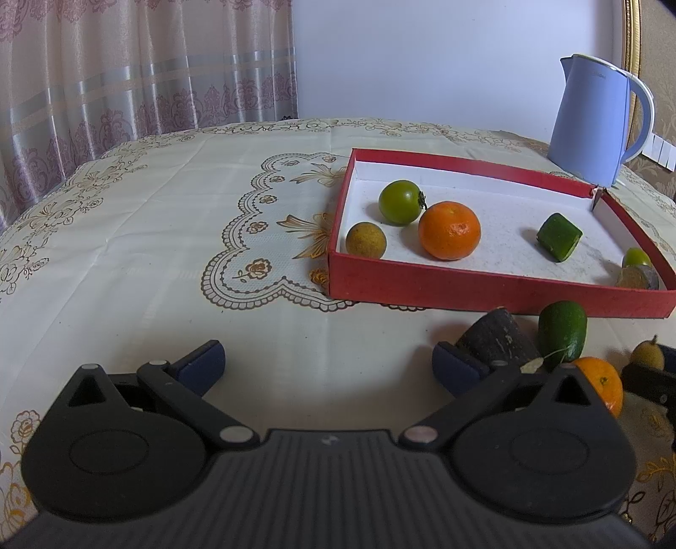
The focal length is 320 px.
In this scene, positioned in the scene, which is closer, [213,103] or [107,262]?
[107,262]

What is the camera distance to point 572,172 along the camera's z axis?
16.32 inches

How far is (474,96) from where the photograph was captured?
91.3cm

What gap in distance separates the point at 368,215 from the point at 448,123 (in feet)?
3.226

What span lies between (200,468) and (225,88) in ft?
3.607

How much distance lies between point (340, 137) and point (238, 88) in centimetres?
76.2

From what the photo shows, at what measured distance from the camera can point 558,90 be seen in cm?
74.9

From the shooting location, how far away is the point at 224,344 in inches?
6.32

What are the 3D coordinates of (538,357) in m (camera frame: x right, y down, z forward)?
(0.094, 0.040, 0.115)

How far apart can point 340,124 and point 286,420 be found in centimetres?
52.1

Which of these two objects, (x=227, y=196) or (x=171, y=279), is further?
(x=227, y=196)

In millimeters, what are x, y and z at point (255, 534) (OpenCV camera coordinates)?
(-11, 41, 34)

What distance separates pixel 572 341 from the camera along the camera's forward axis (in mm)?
128

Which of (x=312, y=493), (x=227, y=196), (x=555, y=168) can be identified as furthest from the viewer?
(x=555, y=168)

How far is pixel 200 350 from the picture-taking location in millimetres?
120

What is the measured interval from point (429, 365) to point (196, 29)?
1.005 meters

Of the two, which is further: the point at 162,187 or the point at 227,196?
the point at 162,187

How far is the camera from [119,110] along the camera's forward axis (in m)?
0.595

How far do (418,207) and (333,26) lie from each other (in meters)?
1.117

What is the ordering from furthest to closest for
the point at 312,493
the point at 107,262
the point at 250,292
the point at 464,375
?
the point at 107,262 > the point at 250,292 > the point at 464,375 > the point at 312,493

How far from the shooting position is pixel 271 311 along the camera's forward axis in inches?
7.09

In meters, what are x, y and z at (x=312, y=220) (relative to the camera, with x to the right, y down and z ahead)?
(-0.014, -0.039, 0.260)

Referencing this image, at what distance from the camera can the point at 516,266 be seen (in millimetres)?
211
